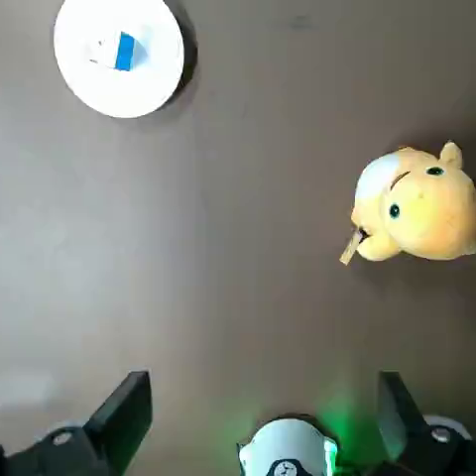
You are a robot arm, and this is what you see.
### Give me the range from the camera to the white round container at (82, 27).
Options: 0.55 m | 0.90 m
0.55 m

